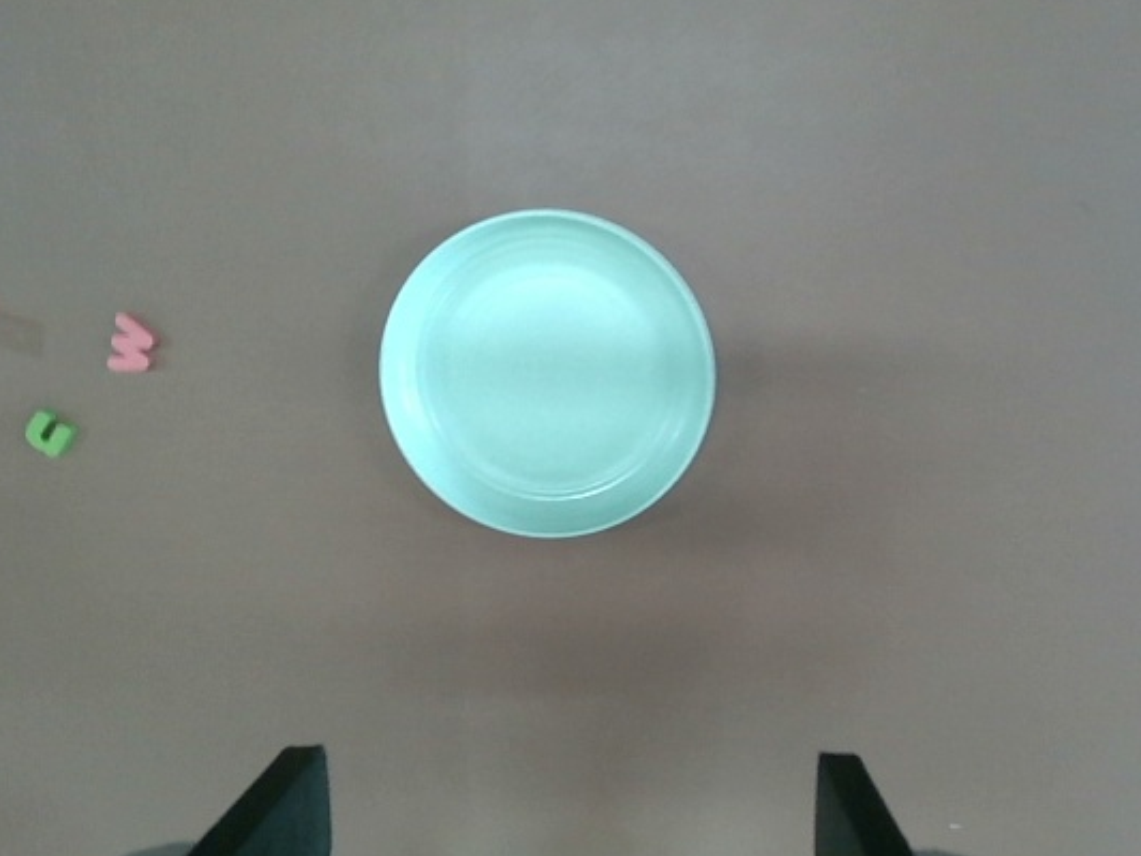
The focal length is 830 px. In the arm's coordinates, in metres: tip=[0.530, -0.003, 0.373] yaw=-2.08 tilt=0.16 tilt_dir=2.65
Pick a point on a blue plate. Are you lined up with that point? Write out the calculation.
Blue plate: pixel (551, 358)
Spot straight below the gripper: (609, 404)
Error right in the picture ≈ -0.035 m
Error up in the picture ≈ 0.028 m
Picture right, in the arm's axes = (cos(yaw), sin(yaw)) = (cos(-2.08), sin(-2.08)) = (-0.487, -0.873)
Picture up, in the arm's axes = (-sin(yaw), cos(yaw)) = (0.873, -0.487)
Move = error right · picture right + error up · picture up = -0.035 · (-0.487, -0.873) + 0.028 · (0.873, -0.487) = (0.041, 0.017) m
Target = tip + move = (0.530, -0.003) + (0.041, 0.017) = (0.571, 0.014) m
Length of the move = √(0.041² + 0.017²) = 0.044 m
Lined up (within 0.02 m)? 0.044 ≥ 0.02, so no
